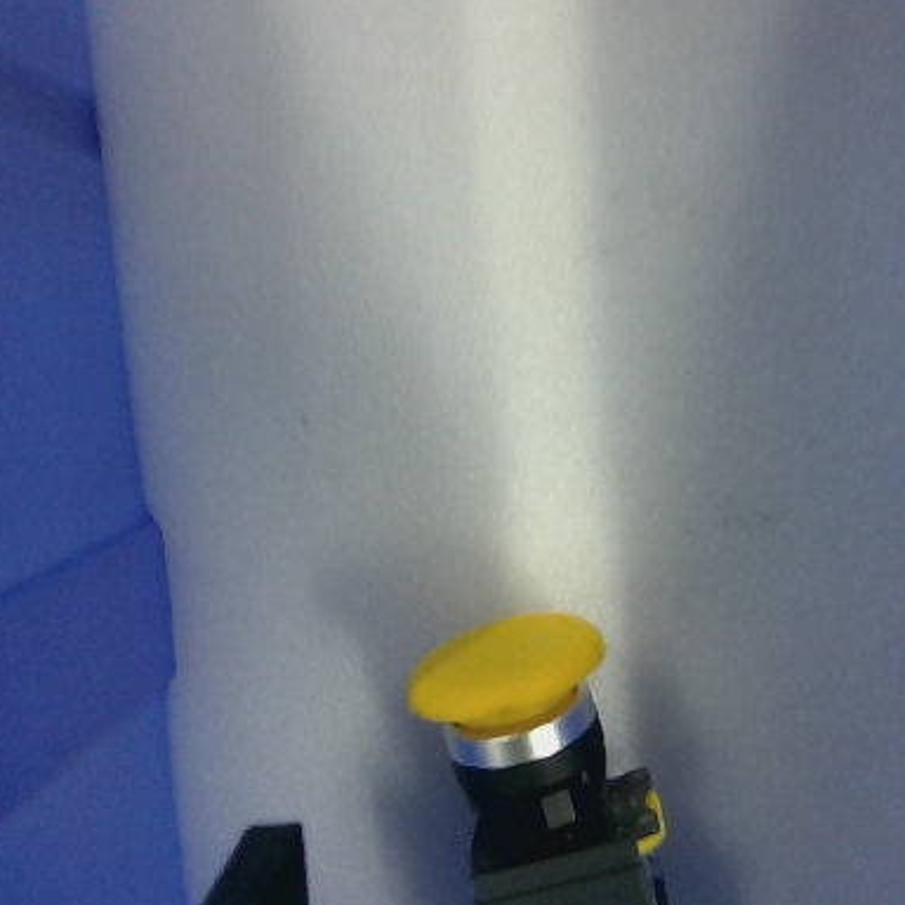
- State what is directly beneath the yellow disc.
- A shiny silver ring
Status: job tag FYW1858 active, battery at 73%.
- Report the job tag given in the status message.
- The job tag is FYW1858.
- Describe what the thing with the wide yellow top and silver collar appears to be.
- It looks like a mushroom-style push button on a black body.
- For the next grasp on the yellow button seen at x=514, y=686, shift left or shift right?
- Confirmed: left.
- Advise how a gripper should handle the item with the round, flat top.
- Approach it from the side and grip its black body gently, without pressing on the round top.
